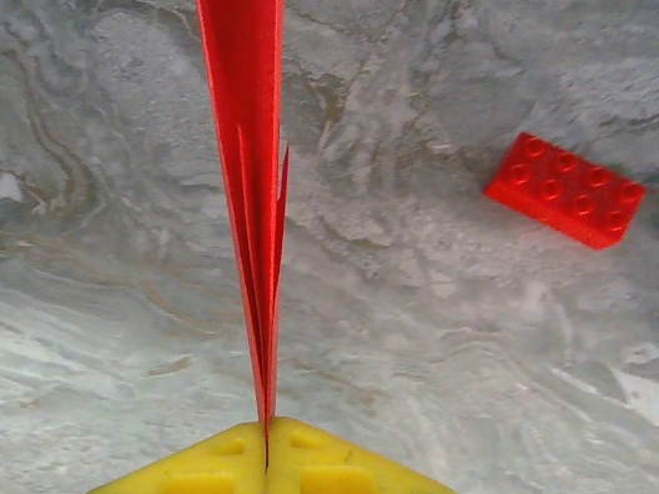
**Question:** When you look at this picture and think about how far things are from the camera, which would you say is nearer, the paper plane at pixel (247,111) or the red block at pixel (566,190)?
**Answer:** The paper plane, it seems.

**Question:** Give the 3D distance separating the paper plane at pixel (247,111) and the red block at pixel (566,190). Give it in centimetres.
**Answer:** About 21.0 cm, straight-line.

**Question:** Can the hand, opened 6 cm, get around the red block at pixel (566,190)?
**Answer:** yep

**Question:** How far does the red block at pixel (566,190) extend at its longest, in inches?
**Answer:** close to 2.5 in

